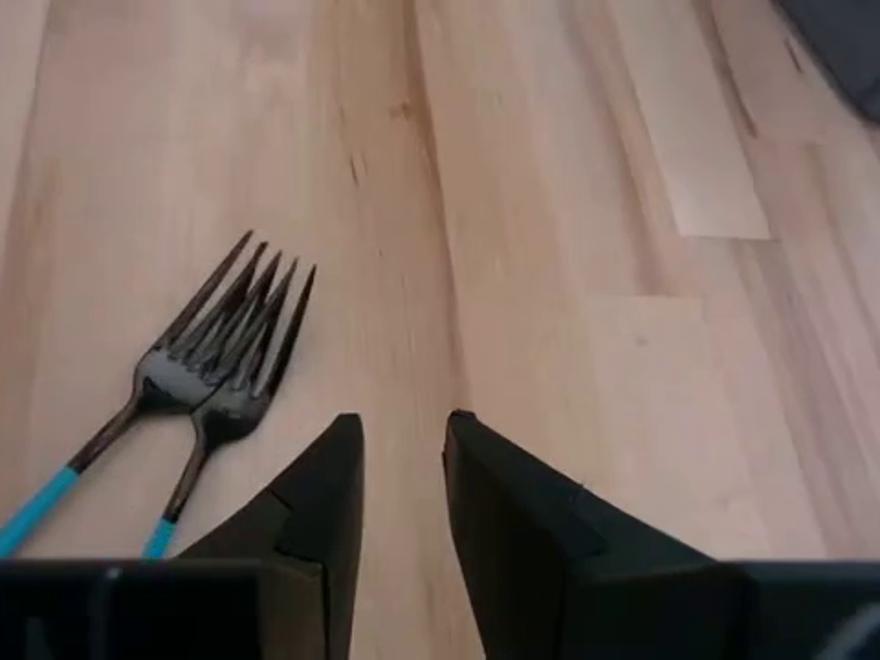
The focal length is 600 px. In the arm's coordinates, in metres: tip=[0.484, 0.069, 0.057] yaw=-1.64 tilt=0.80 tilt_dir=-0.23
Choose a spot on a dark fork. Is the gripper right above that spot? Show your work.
Dark fork: pixel (230, 415)
Where the gripper would land: (357, 492)
Gap right in the picture: about -0.036 m
Gap up in the picture: about 0.020 m
Picture right, in the arm's axes = (cos(yaw), sin(yaw)) = (cos(-1.64), sin(-1.64)) = (-0.069, -0.998)
Picture up, in the arm's axes = (-sin(yaw), cos(yaw)) = (0.998, -0.069)
Move = gap right * picture right + gap up * picture up = -0.036 * (-0.069, -0.998) + 0.020 * (0.998, -0.069) = (0.022, 0.035) m
Goal = tip + move = (0.484, 0.069) + (0.022, 0.035) = (0.506, 0.104) m
Distance to move = sqrt(0.022^2 + 0.035^2) = 0.041 m
Lined up (within 0.02 m)? 0.041 >= 0.02, so no
